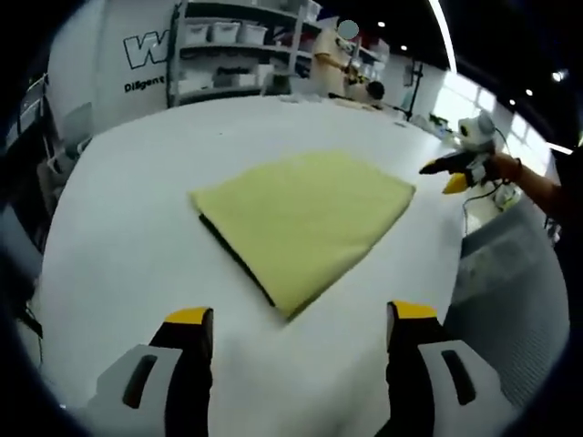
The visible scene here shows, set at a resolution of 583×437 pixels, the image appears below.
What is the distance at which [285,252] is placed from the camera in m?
0.207

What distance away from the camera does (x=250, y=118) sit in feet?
1.909

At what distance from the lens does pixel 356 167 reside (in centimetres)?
39.9

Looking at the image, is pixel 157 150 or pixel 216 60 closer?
pixel 157 150

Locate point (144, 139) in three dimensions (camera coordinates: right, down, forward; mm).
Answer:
(-445, -230, 404)

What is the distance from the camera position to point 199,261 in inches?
7.24

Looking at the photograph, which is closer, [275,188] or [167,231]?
[167,231]

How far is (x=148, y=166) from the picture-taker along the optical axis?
0.304 metres

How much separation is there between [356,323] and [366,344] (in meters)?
0.024

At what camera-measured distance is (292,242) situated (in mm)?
219

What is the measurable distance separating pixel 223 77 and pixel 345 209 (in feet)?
9.232

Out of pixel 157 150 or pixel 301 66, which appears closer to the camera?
pixel 157 150

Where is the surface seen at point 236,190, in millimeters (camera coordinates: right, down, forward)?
(-87, -40, 272)

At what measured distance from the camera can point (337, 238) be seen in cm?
23.5

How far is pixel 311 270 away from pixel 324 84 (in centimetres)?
172.1

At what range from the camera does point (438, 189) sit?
42.6 centimetres

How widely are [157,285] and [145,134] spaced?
0.561 m

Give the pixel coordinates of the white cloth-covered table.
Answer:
[127,245]
